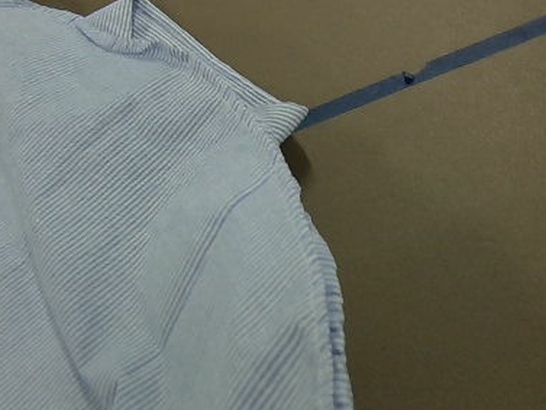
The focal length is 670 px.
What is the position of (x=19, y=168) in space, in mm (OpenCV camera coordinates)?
(-126, -18, 332)

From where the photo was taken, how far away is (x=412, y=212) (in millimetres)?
296

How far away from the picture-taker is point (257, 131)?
31.1 cm

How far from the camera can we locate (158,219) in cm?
29.3

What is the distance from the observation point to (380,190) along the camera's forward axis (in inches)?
12.01

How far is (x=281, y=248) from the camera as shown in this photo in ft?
0.731

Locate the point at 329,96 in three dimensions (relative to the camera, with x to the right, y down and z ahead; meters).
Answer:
(0.028, -0.055, 0.339)

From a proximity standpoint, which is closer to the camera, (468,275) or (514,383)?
(514,383)

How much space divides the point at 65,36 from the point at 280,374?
25.8cm

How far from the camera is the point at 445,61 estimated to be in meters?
0.328

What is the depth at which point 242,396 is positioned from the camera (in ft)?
0.648

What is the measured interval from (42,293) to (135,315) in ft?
0.194

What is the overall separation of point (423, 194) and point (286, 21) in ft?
0.448

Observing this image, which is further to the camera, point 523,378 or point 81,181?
point 81,181

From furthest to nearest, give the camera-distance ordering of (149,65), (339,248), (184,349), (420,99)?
1. (149,65)
2. (420,99)
3. (339,248)
4. (184,349)

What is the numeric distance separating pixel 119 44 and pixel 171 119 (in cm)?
7.3

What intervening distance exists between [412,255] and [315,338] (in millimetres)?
109

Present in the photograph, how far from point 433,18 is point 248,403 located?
231mm

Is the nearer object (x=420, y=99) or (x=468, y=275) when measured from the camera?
(x=468, y=275)

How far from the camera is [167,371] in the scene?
26.0 cm

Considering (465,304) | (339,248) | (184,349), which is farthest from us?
(339,248)

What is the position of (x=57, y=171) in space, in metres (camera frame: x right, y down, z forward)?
(-0.103, -0.016, 0.320)

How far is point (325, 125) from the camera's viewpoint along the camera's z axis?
33.0 centimetres
